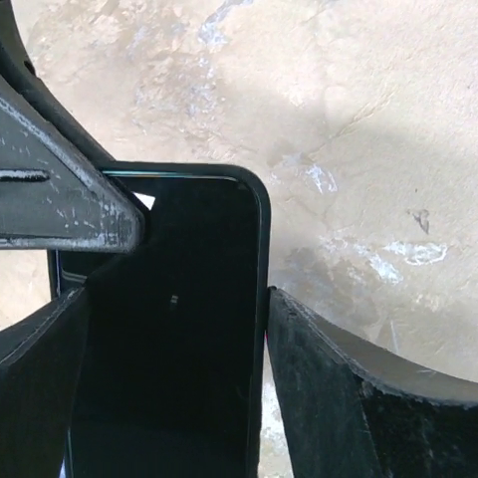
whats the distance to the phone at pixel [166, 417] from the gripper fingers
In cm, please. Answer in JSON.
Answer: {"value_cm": 3.6}
